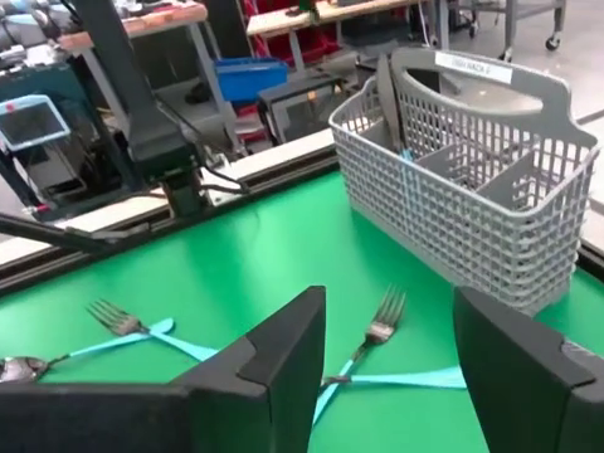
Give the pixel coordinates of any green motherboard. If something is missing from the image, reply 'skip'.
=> skip
